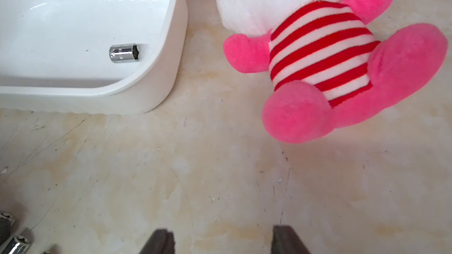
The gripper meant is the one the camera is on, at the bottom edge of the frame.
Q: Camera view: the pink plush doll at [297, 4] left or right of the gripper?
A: right
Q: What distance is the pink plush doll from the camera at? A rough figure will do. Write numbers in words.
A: nineteen centimetres
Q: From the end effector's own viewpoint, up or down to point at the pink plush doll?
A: up
